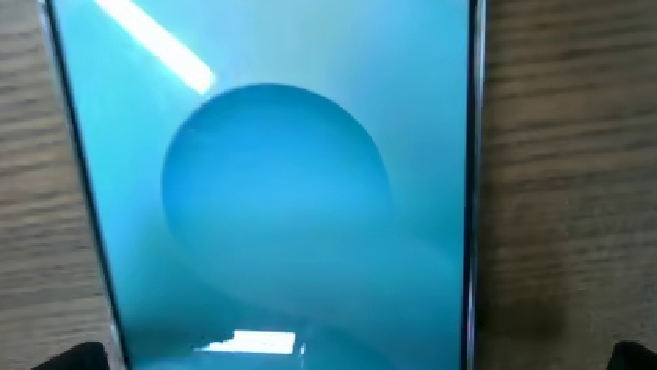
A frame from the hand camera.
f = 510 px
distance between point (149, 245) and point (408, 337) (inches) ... 2
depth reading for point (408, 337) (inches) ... 4
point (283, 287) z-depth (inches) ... 4
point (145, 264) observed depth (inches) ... 4
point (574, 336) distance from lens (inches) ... 4
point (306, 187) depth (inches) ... 4
